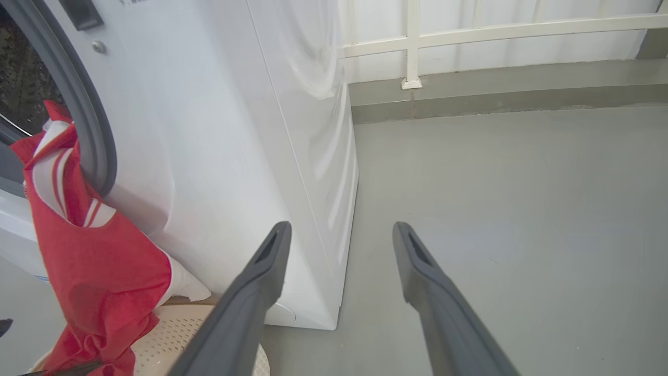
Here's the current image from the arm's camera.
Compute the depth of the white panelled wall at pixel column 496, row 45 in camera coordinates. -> 84.9 cm
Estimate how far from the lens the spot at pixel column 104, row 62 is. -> 16.9 cm
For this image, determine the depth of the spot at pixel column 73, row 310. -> 22.6 cm
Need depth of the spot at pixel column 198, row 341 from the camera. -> 5.6 cm
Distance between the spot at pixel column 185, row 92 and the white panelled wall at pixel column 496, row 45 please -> 103.9 cm
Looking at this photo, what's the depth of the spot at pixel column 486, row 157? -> 65.7 cm
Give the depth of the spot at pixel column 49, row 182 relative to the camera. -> 22.4 cm
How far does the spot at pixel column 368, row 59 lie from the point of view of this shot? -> 89.2 cm
